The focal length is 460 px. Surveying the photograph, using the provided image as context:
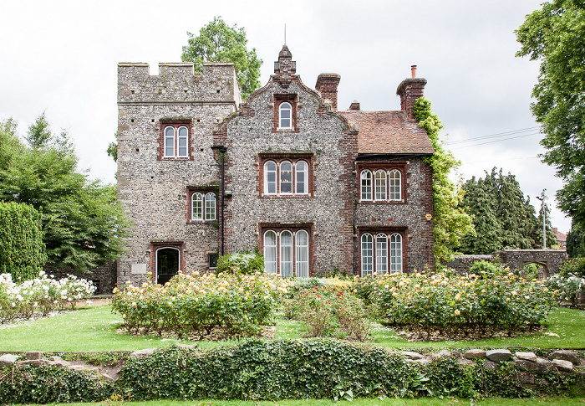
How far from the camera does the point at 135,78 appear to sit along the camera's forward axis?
22281mm

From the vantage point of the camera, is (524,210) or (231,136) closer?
(231,136)

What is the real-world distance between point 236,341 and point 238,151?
11579mm

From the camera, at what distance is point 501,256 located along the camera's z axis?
95.4 ft

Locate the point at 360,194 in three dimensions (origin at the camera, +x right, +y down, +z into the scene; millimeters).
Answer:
(3198, -392, 21391)

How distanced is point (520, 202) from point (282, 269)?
2992 centimetres

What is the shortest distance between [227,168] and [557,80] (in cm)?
1321

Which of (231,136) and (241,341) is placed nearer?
(241,341)

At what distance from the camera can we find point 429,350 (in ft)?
28.9

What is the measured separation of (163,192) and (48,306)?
8.48 meters

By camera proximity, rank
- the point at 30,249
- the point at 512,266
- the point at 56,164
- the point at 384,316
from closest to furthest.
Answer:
1. the point at 384,316
2. the point at 30,249
3. the point at 56,164
4. the point at 512,266

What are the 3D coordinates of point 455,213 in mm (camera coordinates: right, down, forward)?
(7889, 527, 22109)

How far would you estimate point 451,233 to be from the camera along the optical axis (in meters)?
22.7

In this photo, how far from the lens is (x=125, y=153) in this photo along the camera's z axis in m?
22.1

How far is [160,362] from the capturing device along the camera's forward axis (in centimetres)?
809

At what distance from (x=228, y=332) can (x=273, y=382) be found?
2.42m

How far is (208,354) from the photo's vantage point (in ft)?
26.9

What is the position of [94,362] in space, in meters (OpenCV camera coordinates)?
(-3.60, 2.89, 8.30)

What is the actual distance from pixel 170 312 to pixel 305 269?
978 centimetres

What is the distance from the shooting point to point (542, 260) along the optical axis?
30000 millimetres

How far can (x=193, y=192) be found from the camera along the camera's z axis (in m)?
22.2

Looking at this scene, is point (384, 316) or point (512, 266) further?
point (512, 266)

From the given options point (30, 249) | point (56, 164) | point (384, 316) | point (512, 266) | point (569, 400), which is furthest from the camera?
point (512, 266)
